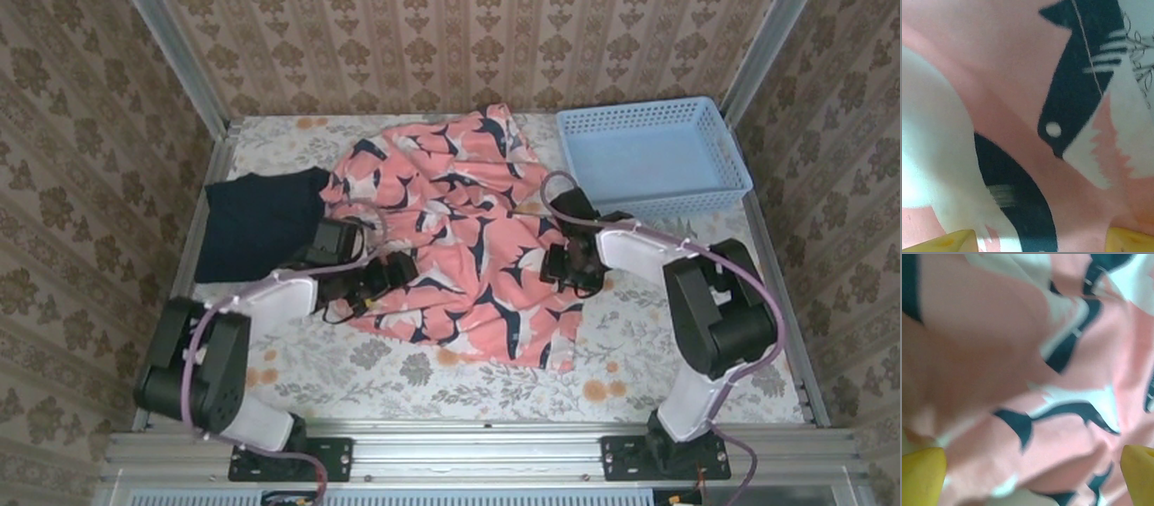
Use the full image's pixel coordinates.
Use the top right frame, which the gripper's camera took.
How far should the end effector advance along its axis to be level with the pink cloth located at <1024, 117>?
14 millimetres
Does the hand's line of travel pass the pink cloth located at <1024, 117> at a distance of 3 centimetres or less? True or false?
false
